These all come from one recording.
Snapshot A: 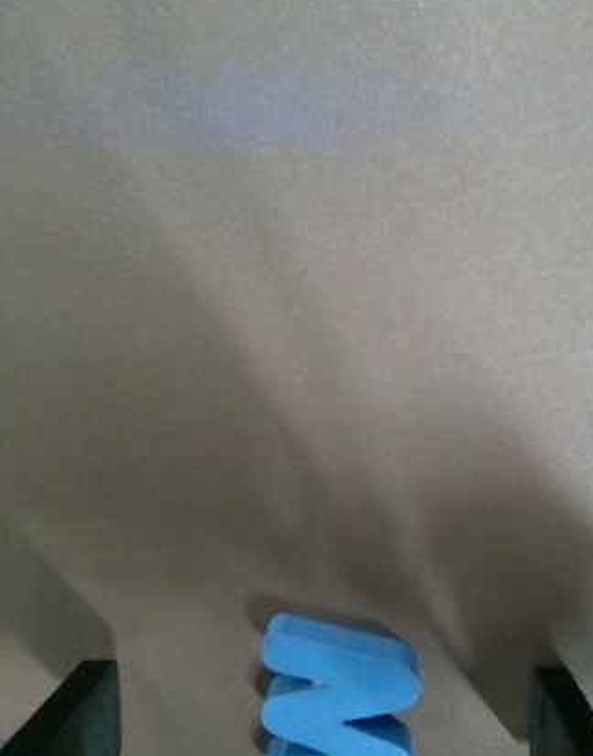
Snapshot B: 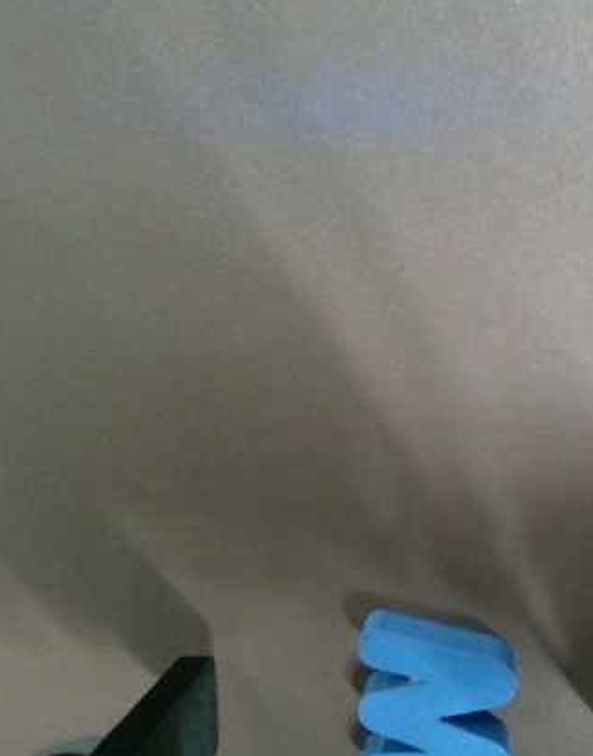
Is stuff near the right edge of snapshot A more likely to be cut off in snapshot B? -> Yes
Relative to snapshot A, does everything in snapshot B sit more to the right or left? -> Right
